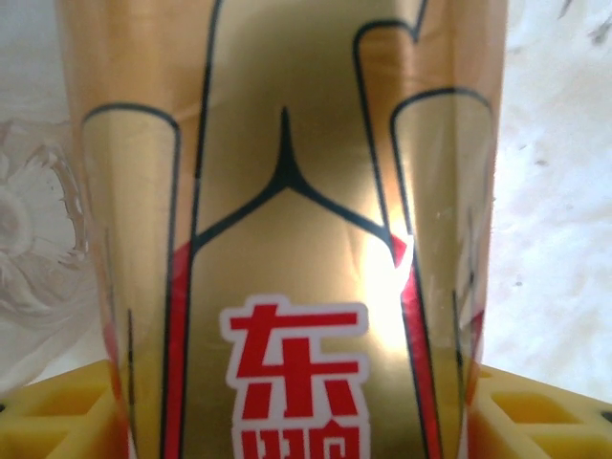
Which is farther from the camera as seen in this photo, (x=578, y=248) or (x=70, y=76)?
(x=578, y=248)

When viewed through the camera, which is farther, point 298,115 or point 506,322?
point 506,322

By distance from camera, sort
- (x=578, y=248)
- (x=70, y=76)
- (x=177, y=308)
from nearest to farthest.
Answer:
(x=177, y=308), (x=70, y=76), (x=578, y=248)

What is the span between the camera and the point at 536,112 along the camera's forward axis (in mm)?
109

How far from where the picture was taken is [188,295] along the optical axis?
56 millimetres

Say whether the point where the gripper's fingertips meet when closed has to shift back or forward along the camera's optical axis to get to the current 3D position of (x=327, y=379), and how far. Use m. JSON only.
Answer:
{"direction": "back", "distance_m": 0.037}

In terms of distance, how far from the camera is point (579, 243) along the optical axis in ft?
0.397

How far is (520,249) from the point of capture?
12.0cm

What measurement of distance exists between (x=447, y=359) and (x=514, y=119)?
8.2cm

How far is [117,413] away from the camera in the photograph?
0.062 m

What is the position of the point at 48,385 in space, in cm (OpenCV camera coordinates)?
(-4.8, 2.9, 7.0)

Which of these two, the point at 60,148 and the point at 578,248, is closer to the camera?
the point at 60,148

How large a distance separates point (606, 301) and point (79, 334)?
0.570ft

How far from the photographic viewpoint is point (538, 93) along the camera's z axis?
4.23 inches

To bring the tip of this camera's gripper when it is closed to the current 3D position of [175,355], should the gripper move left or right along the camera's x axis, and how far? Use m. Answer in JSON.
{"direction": "left", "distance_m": 0.020}

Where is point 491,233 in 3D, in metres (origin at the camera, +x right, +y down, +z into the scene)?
(0.060, 0.000, 0.117)

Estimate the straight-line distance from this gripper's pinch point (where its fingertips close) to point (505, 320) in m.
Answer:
0.076

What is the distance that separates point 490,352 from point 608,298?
44mm

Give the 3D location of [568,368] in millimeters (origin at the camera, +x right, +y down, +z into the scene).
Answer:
(96, 49, 133)

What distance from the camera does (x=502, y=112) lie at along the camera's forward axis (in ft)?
0.353

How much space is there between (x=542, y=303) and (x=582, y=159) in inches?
1.89

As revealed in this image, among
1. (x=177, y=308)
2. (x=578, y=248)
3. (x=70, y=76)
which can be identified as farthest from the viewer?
(x=578, y=248)

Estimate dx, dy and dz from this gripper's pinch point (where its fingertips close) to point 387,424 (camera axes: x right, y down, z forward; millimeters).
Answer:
(13, -4, -35)

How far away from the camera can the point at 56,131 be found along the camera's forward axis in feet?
0.328

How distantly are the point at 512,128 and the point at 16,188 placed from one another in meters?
0.142

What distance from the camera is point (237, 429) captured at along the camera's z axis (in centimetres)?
5.6
